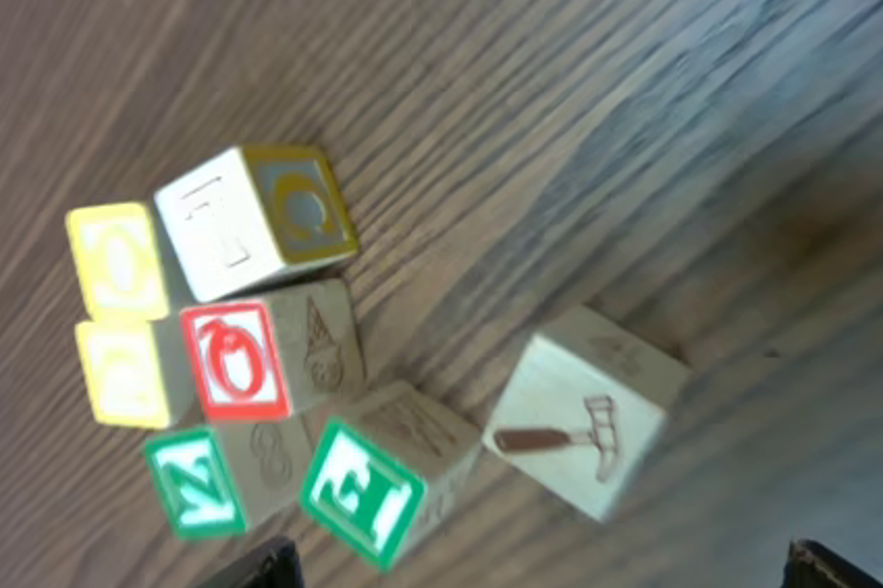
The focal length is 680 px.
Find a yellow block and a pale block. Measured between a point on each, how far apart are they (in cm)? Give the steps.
Yellow block: pixel (113, 231), depth ≈ 17.0 cm
Pale block: pixel (574, 426), depth ≈ 13.4 cm
Gap in the image plane ≈ 12.3 cm
Depth gap = 17.0 − 13.4 = 3.6 cm
Straight-line distance = √(gap in the image plane² + depth gap²) = √(12.3² + 3.6²) = 12.8 cm
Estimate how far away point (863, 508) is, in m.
0.15
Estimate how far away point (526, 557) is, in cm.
18.2
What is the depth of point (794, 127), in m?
0.13
